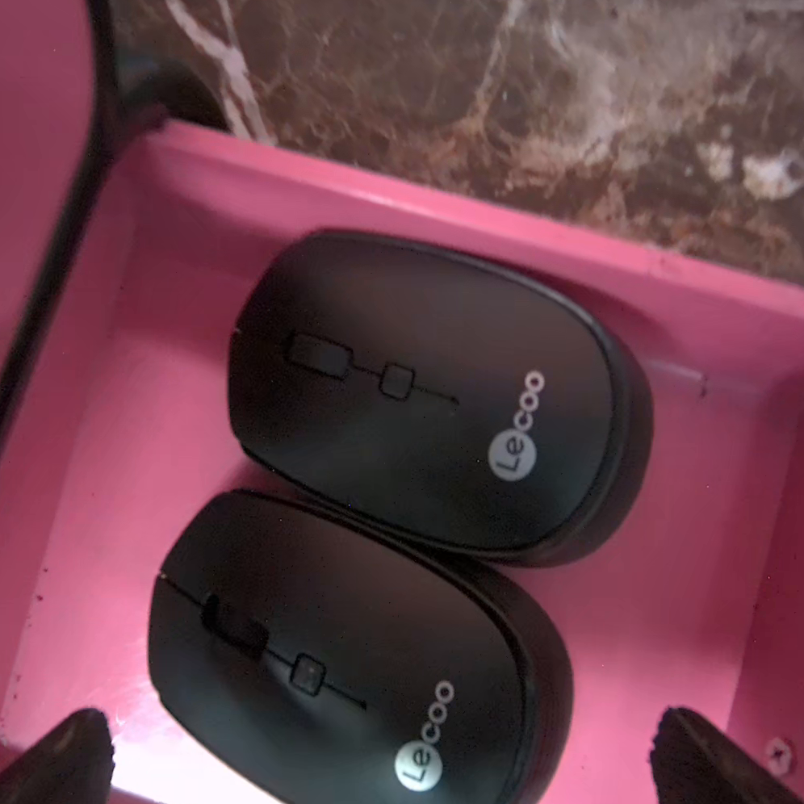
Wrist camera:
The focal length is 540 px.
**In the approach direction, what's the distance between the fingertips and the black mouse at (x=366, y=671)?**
1.3 cm

